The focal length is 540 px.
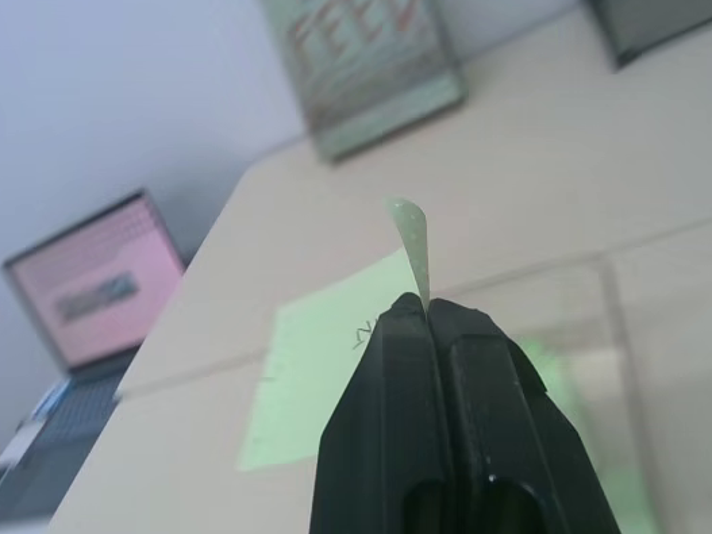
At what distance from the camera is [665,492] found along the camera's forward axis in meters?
0.185

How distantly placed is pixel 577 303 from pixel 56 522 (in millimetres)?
393

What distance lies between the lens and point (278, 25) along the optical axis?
636 millimetres

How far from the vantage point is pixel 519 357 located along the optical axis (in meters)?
0.073

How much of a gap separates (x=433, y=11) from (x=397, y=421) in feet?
1.916

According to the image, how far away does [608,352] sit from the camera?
24.2 cm

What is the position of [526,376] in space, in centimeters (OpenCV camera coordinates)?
(2.3, 1.5, 7.1)

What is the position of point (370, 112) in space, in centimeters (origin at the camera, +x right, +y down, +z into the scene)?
(1.8, -17.7, 61.6)

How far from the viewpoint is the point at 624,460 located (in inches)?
7.90

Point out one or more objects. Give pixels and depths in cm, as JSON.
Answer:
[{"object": "green note", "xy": [410, 230], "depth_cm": 11.9}]

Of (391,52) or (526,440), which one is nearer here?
(526,440)

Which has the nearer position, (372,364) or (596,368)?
(372,364)

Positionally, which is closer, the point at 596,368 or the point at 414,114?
the point at 596,368

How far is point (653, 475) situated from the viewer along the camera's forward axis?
191 mm

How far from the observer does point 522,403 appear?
64 mm

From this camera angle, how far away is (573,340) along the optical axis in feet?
0.849

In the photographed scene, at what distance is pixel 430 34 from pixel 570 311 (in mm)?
404

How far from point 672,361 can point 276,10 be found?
0.583 meters
